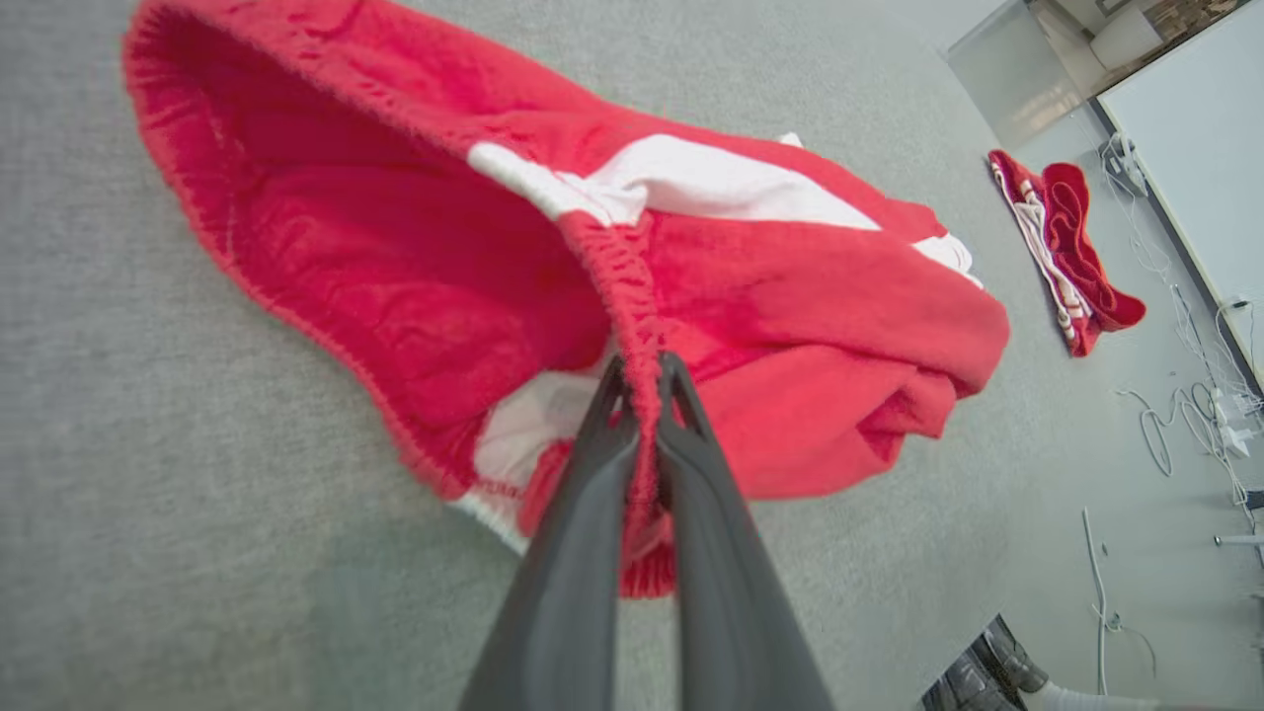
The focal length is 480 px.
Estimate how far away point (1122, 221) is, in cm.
225.8
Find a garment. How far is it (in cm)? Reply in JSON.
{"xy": [489, 228], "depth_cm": 12.6}
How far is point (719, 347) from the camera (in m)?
0.138
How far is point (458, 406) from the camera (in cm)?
12.6
